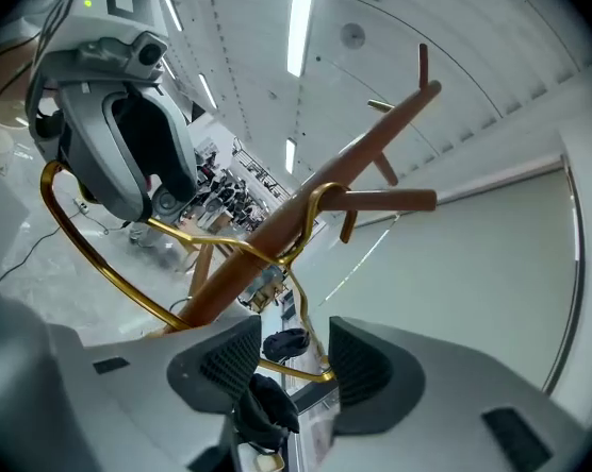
1. which one is more distant point column 169, row 296 or point column 338, row 168
point column 169, row 296
2. What is the direct line distance between point column 247, row 131 and point column 338, row 168?
approx. 5.48m
3. Please estimate how far point column 294, row 314 lies from point column 265, row 281.
approx. 1.19m
4. Need the camera-distance difference: point column 265, row 281 minus point column 391, row 178.
approx. 3.23m
5. If I'm looking through this camera, how far away is point column 247, row 131?
approx. 4.34m
6. Where along the depth axis is point column 377, row 276, counting from the camera?
approx. 1.28m
7. Tell me the distance between the camera and point column 294, row 314.
approx. 2.50m
8. What's the distance between point column 377, row 276 and point column 169, row 296?
approx. 2.17m
